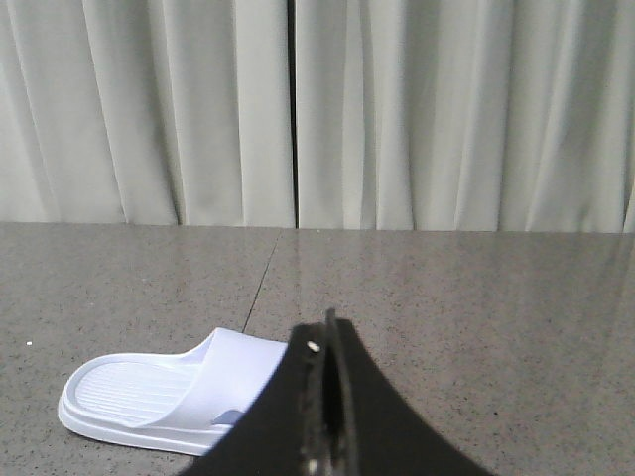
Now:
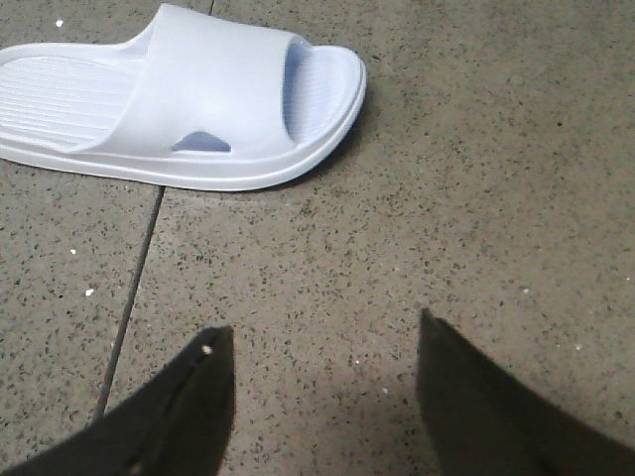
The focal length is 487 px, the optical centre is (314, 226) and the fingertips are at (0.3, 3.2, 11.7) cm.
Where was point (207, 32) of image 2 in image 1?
[245, 345]
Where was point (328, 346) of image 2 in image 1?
out of view
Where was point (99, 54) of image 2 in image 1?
[164, 360]
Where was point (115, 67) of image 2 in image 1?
[174, 370]
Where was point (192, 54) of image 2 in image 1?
[234, 358]
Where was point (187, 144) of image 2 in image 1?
[223, 419]
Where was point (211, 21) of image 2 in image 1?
[248, 338]
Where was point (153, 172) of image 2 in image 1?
[193, 443]
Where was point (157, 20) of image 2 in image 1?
[212, 338]
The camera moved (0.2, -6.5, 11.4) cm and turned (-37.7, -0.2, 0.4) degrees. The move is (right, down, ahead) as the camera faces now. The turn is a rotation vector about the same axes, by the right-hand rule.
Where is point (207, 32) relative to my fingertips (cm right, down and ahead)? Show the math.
In image 1: (245, 345)
Lens distortion: small
With the camera's turn undone = (245, 345) rotated by (37.7, 0.2, -0.4) degrees = (242, 10)
Shift in x = 242 - 207 = 35 px
Pixels from centre = 242 - 314 = -72 px
Depth = (focal length * move right - pixels from centre * move ahead) / shift = (487 * 0.2 - (-72) * 11.4) / 35 = (97.4 - (-820.8)) / 35 = 918.2 / 35 = 26.2 cm
Right of the camera = (x - centre x) * depth / focal length = (207 - 314) * 26.2 / 487 = -5.8 cm
Down from the camera = (y - centre y) * depth / focal length = (32 - 226) * 26.2 / 487 = -10.4 cm
From the fingertips = (right, down, depth) - fingertips = (-5.8, -10.4, 26.2) - (0.3, 3.2, 11.7) = (-6.1, -13.6, 14.5) cm
Between the fingers? no
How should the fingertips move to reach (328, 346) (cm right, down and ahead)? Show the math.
In image 1: out of view, so can't triangulate
Depth: about 23.4 cm
Right of the camera = (x - centre x) * depth / focal length = (328 - 314) * 23.4 / 487 = 0.7 cm
Down from the camera = (y - centre y) * depth / focal length = (346 - 226) * 23.4 / 487 = 5.8 cm
From the fingertips = (right, down, depth) - fingertips = (0.7, 5.8, 23.4) - (0.3, 3.2, 11.7) = (0.4, 2.6, 11.7) cm
Between the fingers? no
